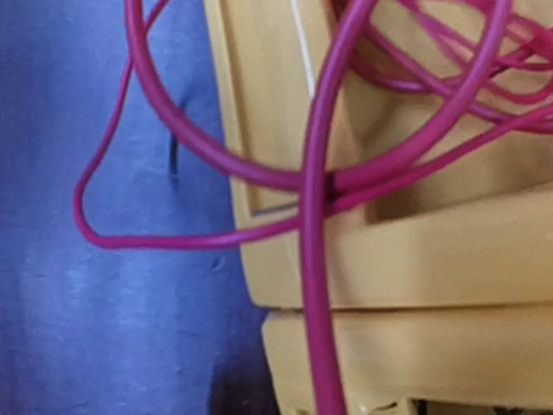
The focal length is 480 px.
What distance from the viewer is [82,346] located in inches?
4.62

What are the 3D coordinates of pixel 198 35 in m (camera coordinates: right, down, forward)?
(-0.021, -0.044, 0.118)

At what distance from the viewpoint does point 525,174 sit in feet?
0.33

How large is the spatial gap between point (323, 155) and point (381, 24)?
5.7 centimetres

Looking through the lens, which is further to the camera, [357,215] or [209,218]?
[209,218]

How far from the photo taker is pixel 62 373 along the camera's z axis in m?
0.12

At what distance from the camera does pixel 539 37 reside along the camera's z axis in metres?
0.10

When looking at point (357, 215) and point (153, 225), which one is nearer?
point (357, 215)

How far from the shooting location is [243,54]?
3.06 inches

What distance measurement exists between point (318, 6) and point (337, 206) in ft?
0.10

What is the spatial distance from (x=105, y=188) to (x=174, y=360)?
0.154ft

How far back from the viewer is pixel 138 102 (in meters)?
0.12

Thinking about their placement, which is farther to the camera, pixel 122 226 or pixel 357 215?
pixel 122 226

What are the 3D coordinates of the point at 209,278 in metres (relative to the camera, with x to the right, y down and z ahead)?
(-0.016, 0.017, 0.115)

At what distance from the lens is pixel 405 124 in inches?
3.99

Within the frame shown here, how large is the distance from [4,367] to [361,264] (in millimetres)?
113

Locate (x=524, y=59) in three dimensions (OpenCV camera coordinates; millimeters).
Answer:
(58, -34, 98)

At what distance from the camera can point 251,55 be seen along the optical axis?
0.251 feet

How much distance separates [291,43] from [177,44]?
5.8 centimetres

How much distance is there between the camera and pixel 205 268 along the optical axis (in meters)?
0.12
